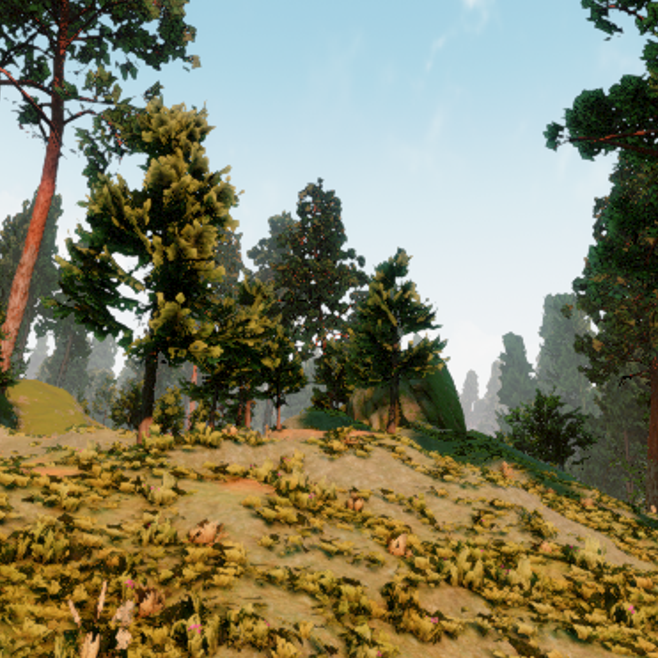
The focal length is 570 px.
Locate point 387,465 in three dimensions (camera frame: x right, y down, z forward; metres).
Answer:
(1.31, 3.26, 13.75)

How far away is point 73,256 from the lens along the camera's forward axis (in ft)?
49.5

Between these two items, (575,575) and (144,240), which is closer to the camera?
(575,575)

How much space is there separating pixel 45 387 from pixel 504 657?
144 ft

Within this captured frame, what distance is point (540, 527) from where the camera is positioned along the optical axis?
1229 cm

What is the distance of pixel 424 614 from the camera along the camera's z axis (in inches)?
281

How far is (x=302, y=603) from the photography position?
266 inches

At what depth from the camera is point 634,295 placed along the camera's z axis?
56.3m

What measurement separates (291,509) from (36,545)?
3855 mm

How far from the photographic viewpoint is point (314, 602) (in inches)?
271

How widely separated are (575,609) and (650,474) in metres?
57.2

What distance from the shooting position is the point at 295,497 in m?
9.54

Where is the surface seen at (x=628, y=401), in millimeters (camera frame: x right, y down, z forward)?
(39191, 9670, 79777)

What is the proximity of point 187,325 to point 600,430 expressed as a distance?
8085cm

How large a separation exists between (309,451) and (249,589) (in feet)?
21.9

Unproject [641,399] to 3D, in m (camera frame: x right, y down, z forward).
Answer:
(32.58, 7.53, 63.78)

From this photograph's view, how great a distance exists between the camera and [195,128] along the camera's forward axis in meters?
16.1

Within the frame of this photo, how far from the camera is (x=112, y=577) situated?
6385mm

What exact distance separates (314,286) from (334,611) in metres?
44.8

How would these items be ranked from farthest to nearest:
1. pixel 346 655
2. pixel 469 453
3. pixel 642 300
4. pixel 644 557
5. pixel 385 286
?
pixel 642 300, pixel 469 453, pixel 385 286, pixel 644 557, pixel 346 655

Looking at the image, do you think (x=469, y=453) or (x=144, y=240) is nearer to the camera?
(x=144, y=240)

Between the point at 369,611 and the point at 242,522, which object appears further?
the point at 242,522

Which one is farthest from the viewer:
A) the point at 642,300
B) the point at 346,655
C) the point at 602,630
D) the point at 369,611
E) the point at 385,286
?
the point at 642,300
